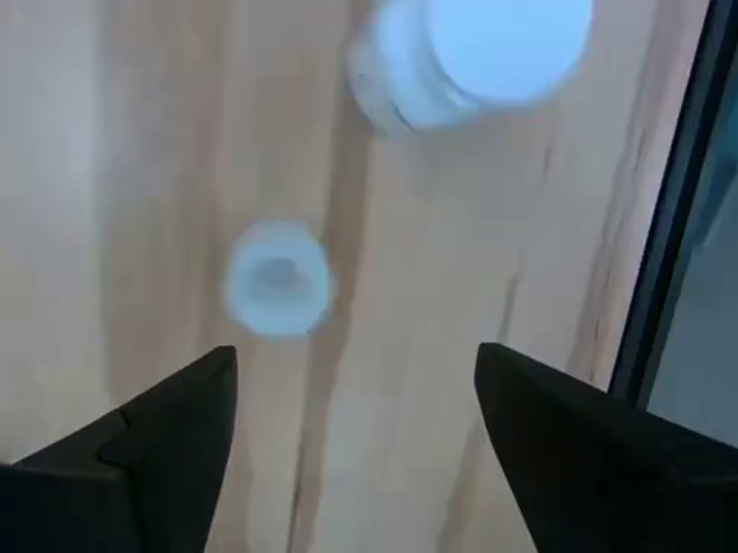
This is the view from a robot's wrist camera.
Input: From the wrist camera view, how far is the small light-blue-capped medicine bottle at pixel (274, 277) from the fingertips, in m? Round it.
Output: roughly 0.05 m
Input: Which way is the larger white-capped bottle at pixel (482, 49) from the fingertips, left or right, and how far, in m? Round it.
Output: right by 0.03 m
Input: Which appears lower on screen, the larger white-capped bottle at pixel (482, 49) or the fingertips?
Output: the fingertips
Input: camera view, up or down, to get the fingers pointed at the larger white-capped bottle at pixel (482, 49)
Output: up
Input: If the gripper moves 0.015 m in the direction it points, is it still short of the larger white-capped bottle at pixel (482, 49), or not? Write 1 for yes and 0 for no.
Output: 1
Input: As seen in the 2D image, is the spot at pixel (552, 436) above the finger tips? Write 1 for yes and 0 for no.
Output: 0
